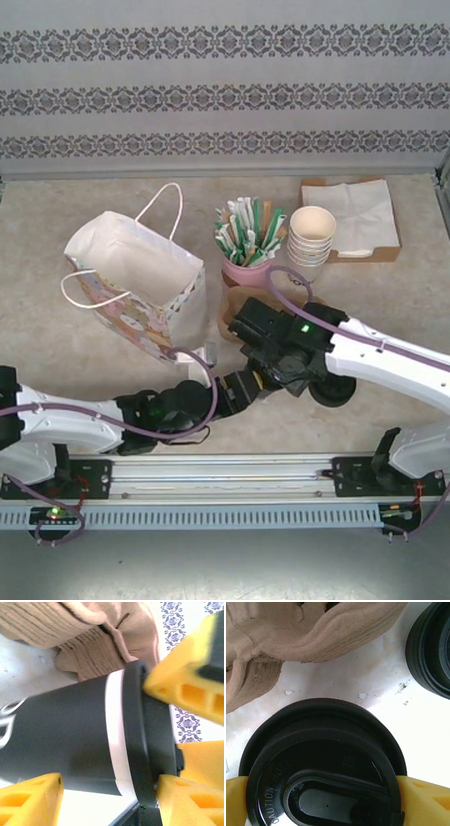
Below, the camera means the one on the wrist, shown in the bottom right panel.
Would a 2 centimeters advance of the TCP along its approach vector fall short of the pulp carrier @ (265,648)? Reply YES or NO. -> YES.
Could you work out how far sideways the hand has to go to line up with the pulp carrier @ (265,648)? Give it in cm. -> Approximately 3.2 centimeters to the left.
